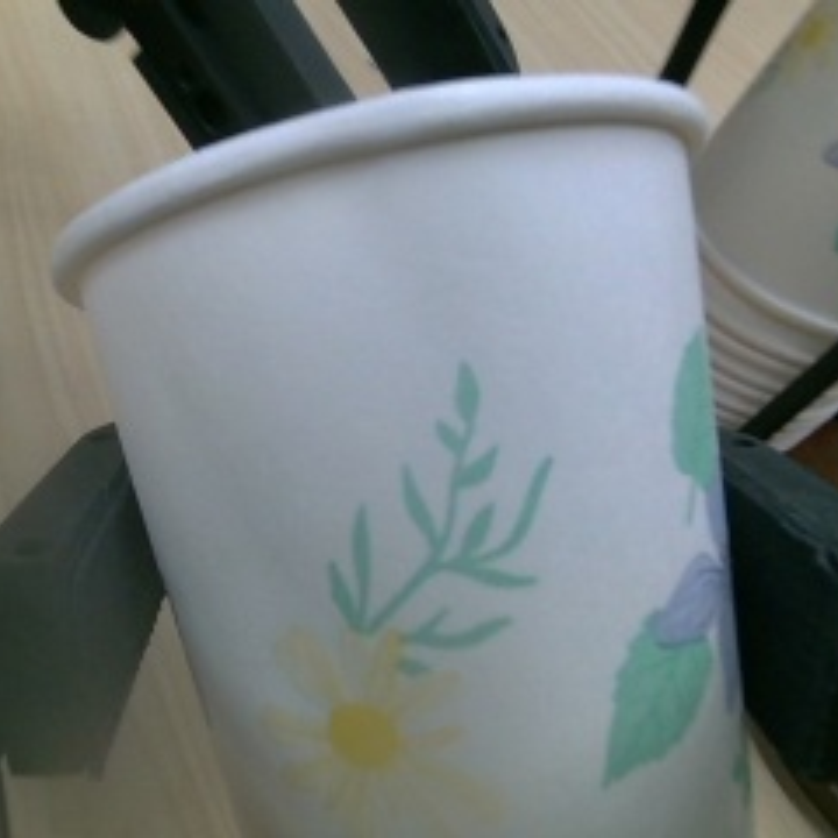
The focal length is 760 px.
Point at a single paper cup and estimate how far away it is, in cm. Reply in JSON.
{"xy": [427, 473], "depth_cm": 5.9}
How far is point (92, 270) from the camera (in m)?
0.068
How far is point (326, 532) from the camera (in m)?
0.061
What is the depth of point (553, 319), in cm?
5.8
